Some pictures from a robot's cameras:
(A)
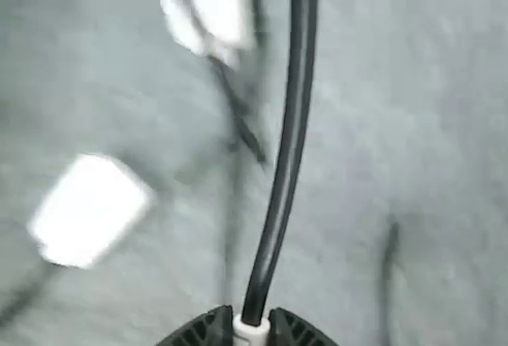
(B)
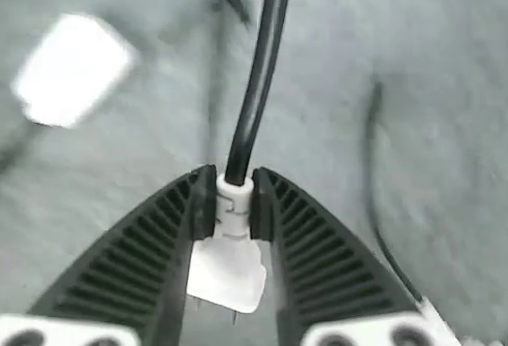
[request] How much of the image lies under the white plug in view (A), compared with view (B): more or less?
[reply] less
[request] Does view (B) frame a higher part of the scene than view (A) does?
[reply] no
